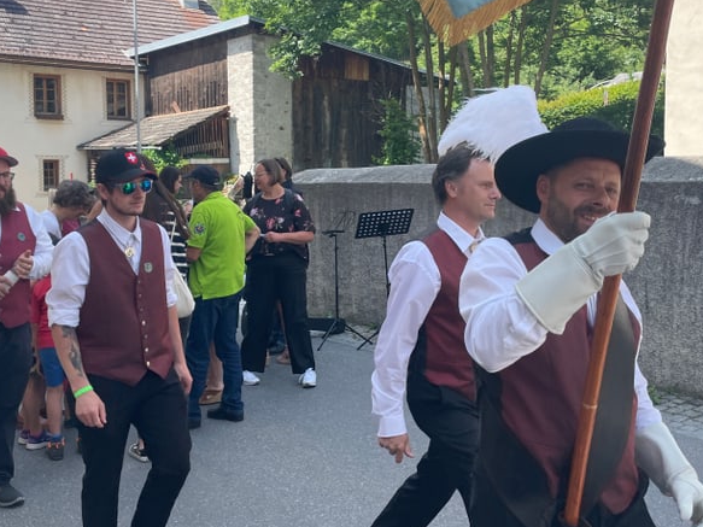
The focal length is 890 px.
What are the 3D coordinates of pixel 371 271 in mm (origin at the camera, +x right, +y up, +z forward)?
(231, -96, 10311)

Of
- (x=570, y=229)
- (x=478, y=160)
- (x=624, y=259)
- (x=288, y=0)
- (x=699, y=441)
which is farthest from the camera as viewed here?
(x=288, y=0)

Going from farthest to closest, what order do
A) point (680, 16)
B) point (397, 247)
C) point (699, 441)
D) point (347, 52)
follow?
point (347, 52) → point (680, 16) → point (397, 247) → point (699, 441)

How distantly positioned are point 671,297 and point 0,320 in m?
4.94

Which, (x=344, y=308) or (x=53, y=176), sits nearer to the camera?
(x=344, y=308)

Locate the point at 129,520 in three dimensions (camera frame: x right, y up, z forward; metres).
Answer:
(-1.20, -1.39, 4.77)

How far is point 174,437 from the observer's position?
371 centimetres

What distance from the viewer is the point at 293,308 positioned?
7.76m

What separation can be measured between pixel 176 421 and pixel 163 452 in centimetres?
14

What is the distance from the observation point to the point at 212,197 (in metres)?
6.94

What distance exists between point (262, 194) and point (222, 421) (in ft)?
7.19

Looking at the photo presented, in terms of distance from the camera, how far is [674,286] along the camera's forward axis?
23.2ft

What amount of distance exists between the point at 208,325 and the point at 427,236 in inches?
143

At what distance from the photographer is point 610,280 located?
1939 mm

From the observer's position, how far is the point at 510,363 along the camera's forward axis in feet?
7.03

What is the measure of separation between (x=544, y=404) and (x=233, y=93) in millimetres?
24773

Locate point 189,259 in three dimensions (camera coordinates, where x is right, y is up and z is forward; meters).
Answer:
(-1.25, 0.03, 6.87)

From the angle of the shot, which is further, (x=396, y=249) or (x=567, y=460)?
(x=396, y=249)

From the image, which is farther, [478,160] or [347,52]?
[347,52]

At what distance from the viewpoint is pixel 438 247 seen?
136 inches

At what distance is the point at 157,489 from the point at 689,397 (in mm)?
4754

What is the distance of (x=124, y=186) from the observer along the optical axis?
3752 millimetres

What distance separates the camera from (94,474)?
3646mm
